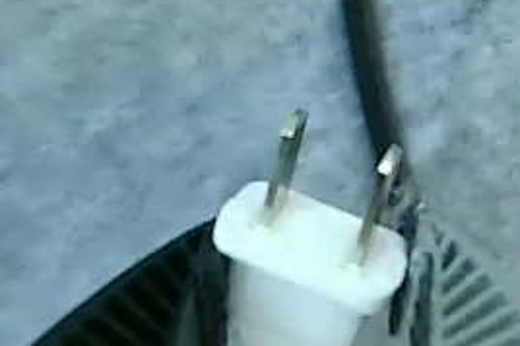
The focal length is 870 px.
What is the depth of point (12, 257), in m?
0.162
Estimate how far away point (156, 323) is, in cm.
10.9
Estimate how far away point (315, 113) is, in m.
0.146
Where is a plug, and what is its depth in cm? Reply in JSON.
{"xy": [315, 269], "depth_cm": 11.8}
